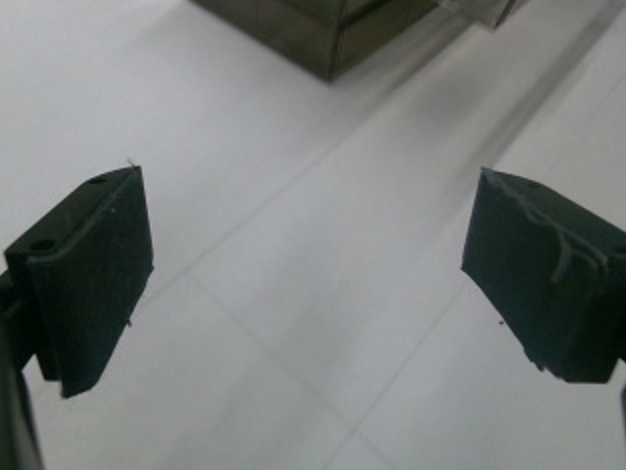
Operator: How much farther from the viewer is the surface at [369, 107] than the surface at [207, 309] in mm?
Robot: 75
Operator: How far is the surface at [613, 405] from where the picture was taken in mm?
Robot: 173
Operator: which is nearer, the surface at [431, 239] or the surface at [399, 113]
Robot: surface at [431, 239]
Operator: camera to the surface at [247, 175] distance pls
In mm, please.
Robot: 216
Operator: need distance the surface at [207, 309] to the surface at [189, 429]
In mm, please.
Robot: 46
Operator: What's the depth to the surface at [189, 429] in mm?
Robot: 151
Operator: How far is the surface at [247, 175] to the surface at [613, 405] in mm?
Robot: 180
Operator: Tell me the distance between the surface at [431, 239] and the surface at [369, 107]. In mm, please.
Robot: 91
